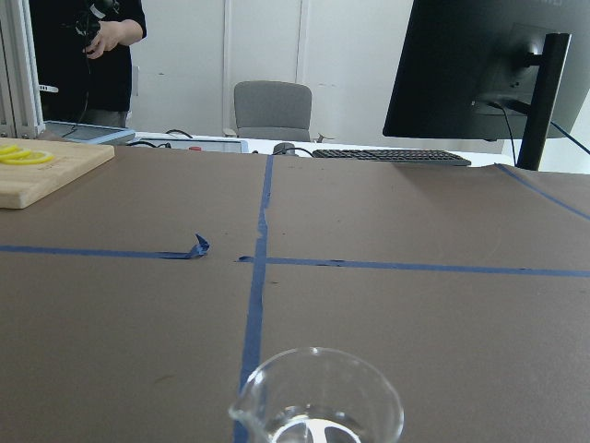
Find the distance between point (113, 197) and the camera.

0.473 meters

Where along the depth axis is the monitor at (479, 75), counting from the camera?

0.793 meters

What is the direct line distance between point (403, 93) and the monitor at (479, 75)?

0.161 meters

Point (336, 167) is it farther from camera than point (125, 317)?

yes

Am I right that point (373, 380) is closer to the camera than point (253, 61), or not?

yes

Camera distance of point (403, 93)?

0.759 meters

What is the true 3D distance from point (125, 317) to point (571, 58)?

0.958 meters

